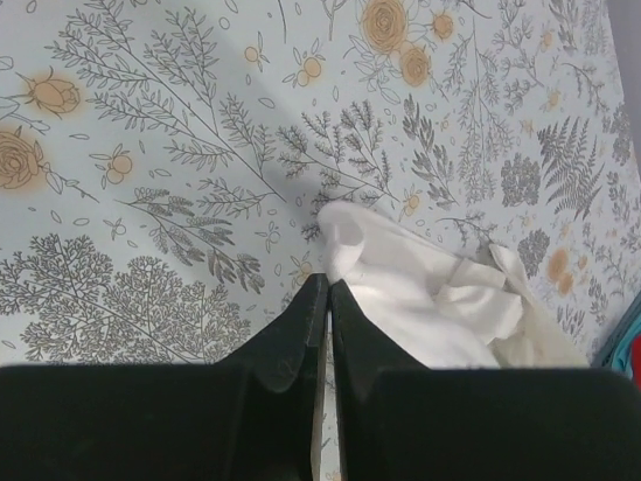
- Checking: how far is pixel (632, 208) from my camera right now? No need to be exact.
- 0.58 m
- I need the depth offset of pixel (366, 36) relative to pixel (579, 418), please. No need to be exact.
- 0.28 m
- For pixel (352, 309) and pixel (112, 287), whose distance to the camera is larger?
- Pixel (112, 287)
